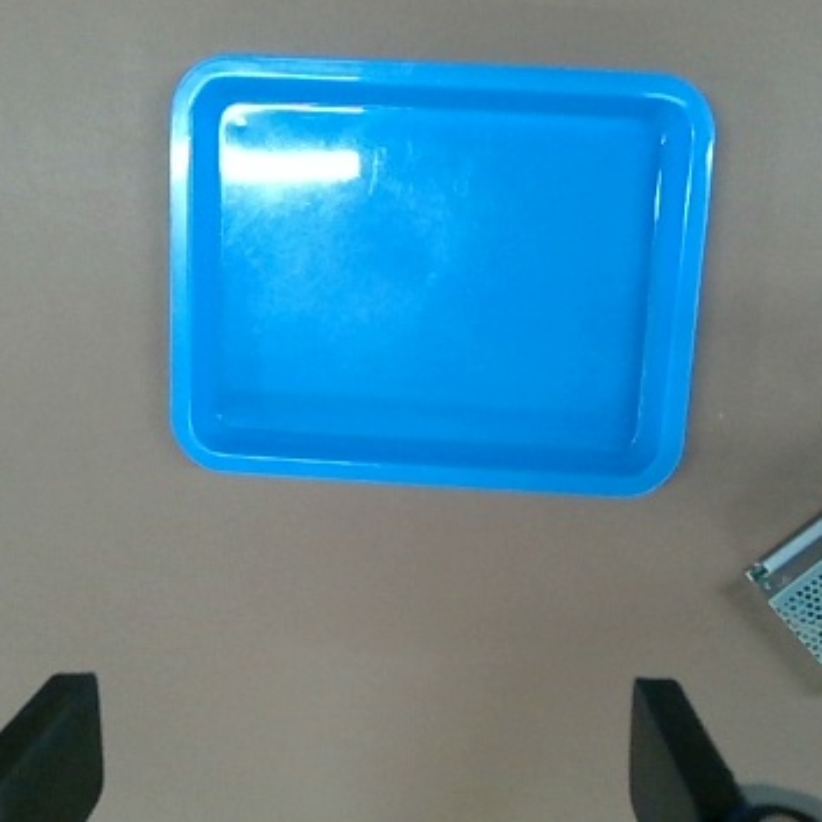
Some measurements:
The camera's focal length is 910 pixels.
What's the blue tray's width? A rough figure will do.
The blue tray: about 33 cm.
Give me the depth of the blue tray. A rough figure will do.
It's about 59 cm away.
